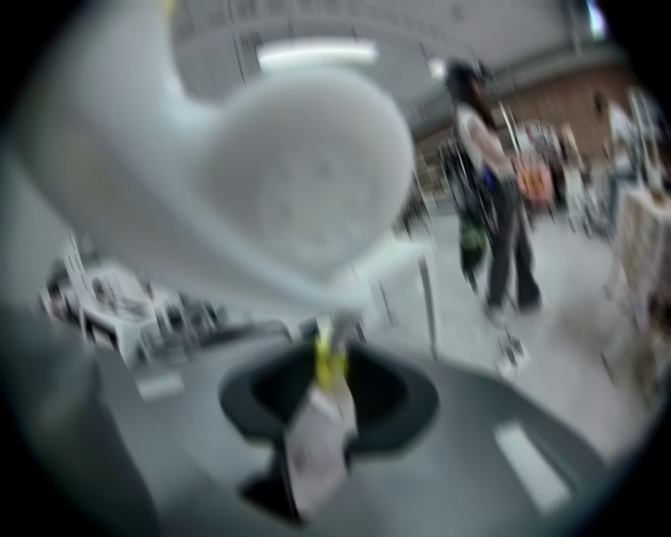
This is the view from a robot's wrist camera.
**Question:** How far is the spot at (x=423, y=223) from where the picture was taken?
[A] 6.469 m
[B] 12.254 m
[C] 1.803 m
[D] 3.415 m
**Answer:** [D] 3.415 m

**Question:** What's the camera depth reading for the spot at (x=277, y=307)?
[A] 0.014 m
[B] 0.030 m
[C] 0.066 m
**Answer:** [C] 0.066 m

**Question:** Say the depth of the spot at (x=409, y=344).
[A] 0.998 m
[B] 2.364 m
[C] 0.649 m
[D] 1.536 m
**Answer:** [A] 0.998 m

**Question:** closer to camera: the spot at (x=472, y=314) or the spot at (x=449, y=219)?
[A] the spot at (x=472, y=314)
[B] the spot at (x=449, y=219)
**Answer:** [A] the spot at (x=472, y=314)

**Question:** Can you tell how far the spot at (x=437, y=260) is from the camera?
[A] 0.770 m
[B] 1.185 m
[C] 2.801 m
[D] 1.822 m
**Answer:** [D] 1.822 m

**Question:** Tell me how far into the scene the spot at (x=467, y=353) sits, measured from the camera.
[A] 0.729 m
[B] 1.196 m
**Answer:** [A] 0.729 m

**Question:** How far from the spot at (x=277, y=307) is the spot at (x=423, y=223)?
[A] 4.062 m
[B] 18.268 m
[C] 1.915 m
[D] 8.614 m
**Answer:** [A] 4.062 m

